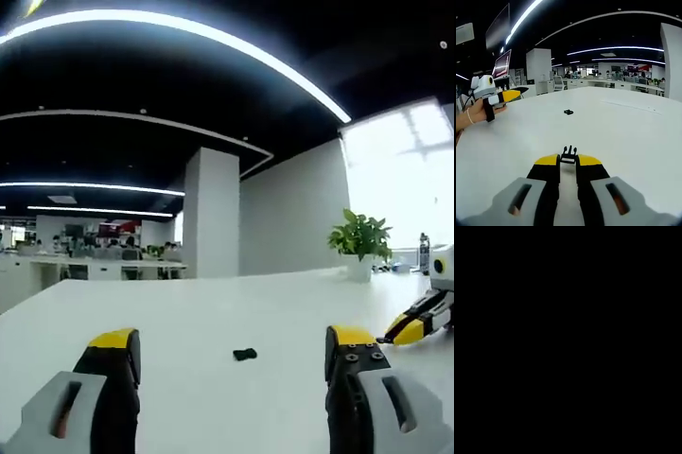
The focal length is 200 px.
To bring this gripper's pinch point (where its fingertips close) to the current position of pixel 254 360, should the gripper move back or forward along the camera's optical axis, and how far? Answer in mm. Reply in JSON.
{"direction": "forward", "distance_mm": 88}

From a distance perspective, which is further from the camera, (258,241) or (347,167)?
(258,241)

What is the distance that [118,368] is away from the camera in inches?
2.25

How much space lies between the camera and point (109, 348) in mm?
69

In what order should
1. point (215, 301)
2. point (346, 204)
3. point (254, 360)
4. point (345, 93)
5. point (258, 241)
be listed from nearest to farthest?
point (254, 360), point (215, 301), point (345, 93), point (346, 204), point (258, 241)

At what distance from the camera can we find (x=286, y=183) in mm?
3322

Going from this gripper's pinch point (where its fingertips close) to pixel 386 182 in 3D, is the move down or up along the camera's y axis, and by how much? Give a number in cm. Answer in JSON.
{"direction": "up", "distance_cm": 65.2}

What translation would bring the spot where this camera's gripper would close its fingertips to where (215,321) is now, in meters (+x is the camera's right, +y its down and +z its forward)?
(-0.020, 0.130, 0.247)

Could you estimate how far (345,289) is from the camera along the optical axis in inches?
24.15

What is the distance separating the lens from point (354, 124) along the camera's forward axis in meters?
2.132

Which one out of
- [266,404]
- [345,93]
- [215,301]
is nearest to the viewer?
[266,404]

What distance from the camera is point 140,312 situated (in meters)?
0.387

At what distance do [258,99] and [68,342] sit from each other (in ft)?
9.141

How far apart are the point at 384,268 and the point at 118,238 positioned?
5.067 metres

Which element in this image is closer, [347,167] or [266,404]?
[266,404]

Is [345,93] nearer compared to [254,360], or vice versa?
[254,360]

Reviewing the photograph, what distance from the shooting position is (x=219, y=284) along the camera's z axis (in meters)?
0.828

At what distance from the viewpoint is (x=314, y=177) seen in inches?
110.58

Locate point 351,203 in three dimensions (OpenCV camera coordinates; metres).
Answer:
(1.630, -0.324, 2.260)

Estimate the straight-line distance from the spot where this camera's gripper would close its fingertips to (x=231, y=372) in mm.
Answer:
123

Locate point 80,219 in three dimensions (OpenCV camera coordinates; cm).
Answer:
(-412.0, -28.8, 456.9)

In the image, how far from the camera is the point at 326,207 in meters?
2.581

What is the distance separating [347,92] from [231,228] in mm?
2646

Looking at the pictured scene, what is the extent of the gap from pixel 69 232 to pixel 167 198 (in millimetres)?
2663

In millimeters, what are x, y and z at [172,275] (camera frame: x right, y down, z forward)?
(-846, 751, 2972)

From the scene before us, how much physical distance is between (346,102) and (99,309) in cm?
298.9

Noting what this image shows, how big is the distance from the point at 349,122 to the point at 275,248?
239.9 cm
